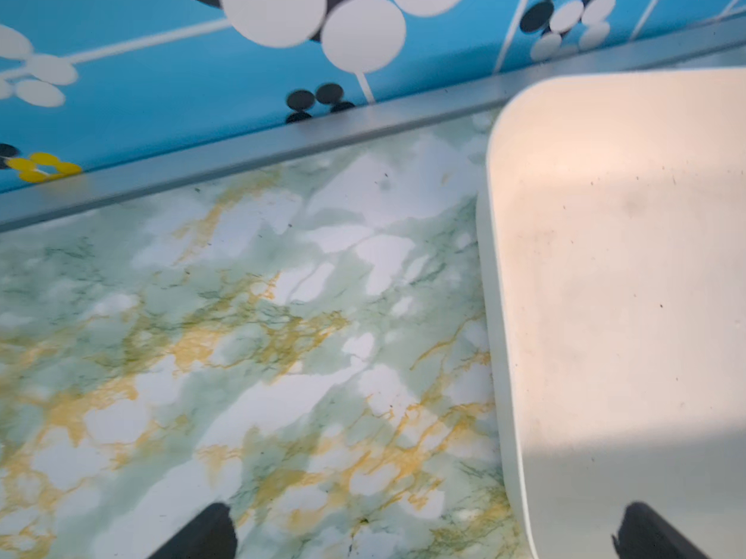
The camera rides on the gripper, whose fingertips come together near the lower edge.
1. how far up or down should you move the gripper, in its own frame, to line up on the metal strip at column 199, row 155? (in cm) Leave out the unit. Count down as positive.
-4.6
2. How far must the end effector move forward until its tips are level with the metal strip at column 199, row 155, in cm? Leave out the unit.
23.1
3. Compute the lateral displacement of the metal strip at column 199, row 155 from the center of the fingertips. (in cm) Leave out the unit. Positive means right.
-15.4
